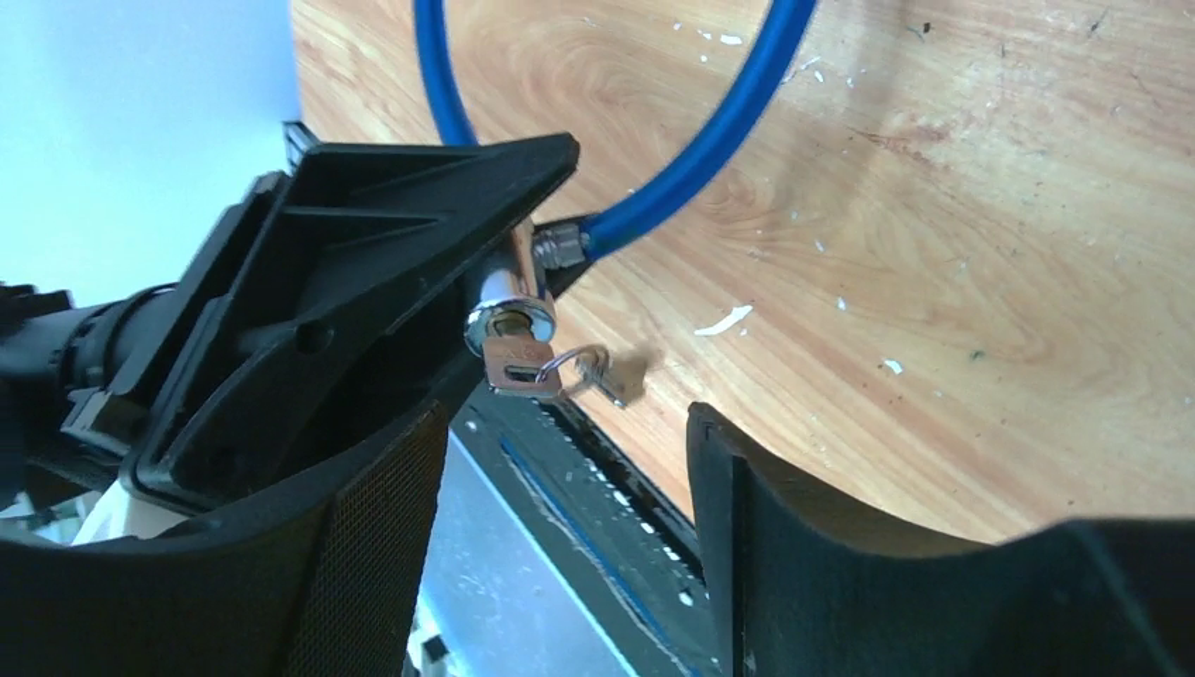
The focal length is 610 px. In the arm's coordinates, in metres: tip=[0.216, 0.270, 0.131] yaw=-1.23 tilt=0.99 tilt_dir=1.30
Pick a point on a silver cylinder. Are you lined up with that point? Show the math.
Silver cylinder: pixel (512, 289)
Spot straight below the gripper: (823, 319)
Error right in the picture ≈ -0.017 m
Error up in the picture ≈ 0.028 m
Picture right, in the arm's axes = (cos(yaw), sin(yaw)) = (cos(-1.23), sin(-1.23)) = (0.334, -0.942)
Picture up, in the arm's axes = (-sin(yaw), cos(yaw)) = (0.942, 0.334)
Move = error right × picture right + error up × picture up = -0.017 × (0.334, -0.942) + 0.028 × (0.942, 0.334) = (0.021, 0.025) m
New position = tip + move = (0.216, 0.270) + (0.021, 0.025) = (0.237, 0.295) m
Length of the move = √(0.021² + 0.025²) = 0.033 m
Lined up (within 0.02 m)? 0.033 ≥ 0.02, so no
